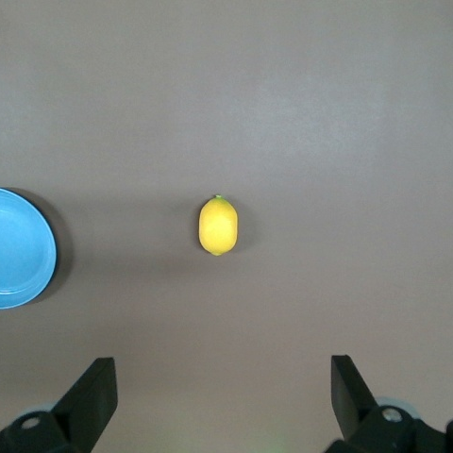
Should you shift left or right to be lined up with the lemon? left
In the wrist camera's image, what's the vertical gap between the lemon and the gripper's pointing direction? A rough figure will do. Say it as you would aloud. up nineteen millimetres
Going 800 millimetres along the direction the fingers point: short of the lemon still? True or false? false
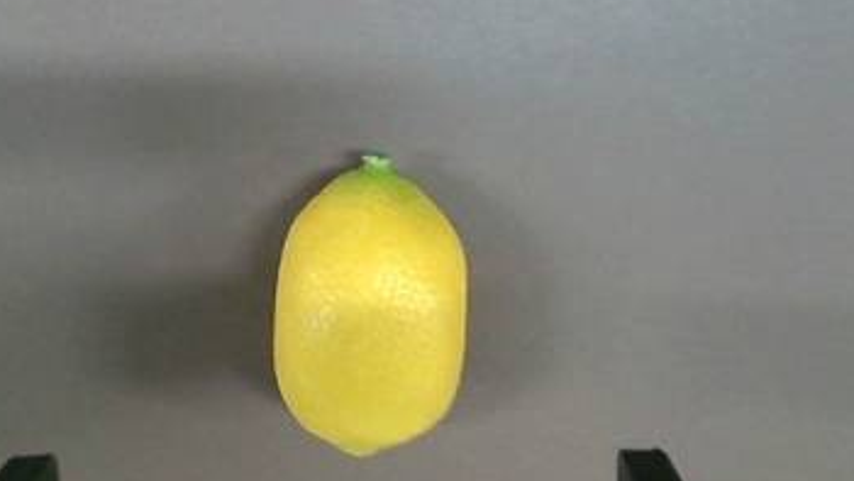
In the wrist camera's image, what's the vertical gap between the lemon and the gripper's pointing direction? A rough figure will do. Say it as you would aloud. up six millimetres
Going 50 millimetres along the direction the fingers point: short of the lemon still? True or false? true
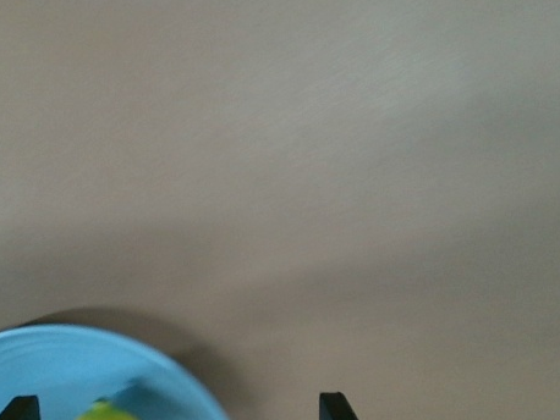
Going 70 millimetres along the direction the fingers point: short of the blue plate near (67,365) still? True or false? true
